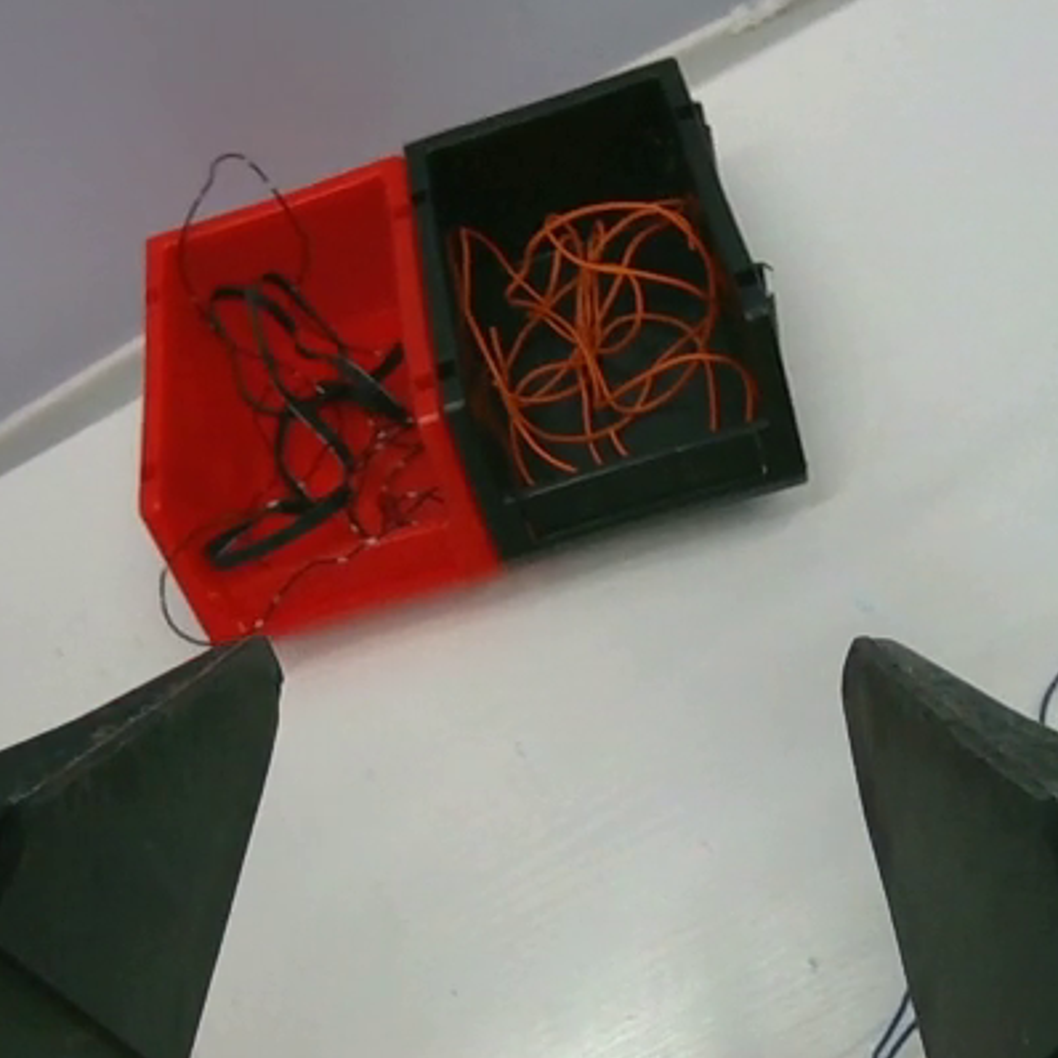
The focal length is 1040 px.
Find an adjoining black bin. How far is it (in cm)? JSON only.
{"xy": [626, 136], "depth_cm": 43.7}
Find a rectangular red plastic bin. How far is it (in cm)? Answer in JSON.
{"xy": [206, 447], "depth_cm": 42.0}
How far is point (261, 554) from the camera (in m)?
0.386
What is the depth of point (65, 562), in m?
0.485
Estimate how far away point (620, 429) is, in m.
0.430
